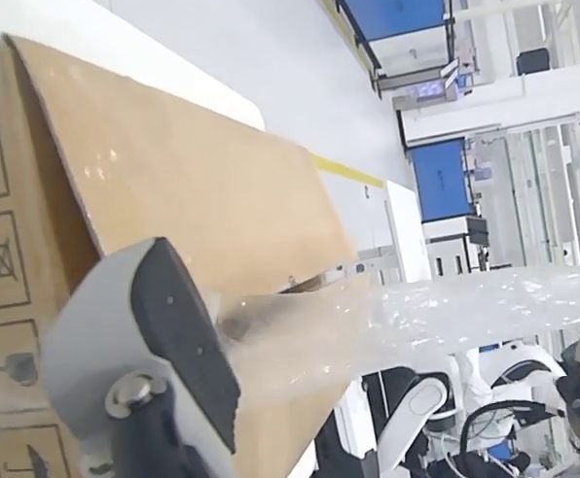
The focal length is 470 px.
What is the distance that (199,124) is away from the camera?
280 millimetres

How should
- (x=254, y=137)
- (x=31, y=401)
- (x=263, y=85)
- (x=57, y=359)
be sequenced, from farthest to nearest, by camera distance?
1. (x=263, y=85)
2. (x=254, y=137)
3. (x=31, y=401)
4. (x=57, y=359)

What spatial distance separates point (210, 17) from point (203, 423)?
2.279 meters

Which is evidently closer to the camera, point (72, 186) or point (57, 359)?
point (57, 359)

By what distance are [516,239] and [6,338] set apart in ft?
23.475

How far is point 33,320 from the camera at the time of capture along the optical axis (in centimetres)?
17.5

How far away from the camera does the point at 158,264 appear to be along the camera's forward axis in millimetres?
108

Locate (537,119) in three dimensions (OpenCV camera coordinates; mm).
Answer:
(3053, -1536, 5341)

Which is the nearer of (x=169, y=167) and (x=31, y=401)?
(x=31, y=401)

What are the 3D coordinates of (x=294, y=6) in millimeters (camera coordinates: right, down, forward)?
(27, -1564, 3208)

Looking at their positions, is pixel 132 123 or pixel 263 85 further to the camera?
pixel 263 85

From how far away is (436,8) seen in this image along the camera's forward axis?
14.298ft

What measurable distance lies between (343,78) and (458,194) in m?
2.560

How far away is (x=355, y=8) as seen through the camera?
431.2 centimetres

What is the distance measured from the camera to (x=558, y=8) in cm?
531.0

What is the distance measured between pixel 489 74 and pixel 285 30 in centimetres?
397.8

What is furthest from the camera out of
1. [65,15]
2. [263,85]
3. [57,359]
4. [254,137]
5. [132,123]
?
[263,85]

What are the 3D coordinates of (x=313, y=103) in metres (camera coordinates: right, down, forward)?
(0.169, -0.954, 3.334)

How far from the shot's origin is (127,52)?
507mm

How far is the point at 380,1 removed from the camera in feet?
13.751

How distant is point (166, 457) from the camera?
7.8 centimetres

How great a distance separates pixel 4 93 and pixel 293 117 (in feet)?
9.220

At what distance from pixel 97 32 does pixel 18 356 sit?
38.1 centimetres
